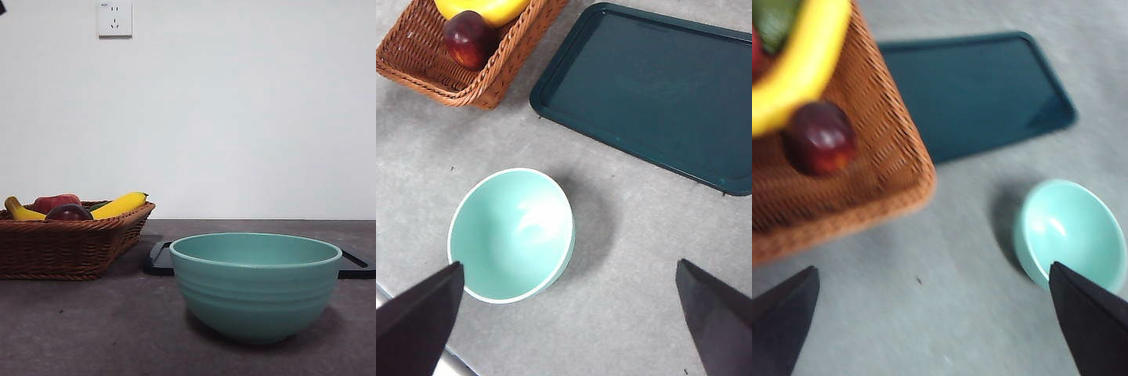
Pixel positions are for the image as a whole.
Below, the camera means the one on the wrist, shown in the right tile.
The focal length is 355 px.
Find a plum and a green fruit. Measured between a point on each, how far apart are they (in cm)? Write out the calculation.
Plum: pixel (820, 139), depth: about 28.7 cm
Green fruit: pixel (772, 20), depth: about 32.5 cm
Gap across the image: about 12.6 cm
Depth gap = 32.5 - 28.7 = 3.8 cm
Total distance = sqrt(gap across the image^2 + depth gap^2) = sqrt(12.6^2 + 3.8^2) = 13.2 cm
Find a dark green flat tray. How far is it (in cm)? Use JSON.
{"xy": [973, 91], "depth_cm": 45.4}
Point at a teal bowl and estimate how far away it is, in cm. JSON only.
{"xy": [1071, 234], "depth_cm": 42.0}
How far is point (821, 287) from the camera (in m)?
0.309
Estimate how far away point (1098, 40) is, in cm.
60.1
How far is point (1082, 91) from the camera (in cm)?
53.5
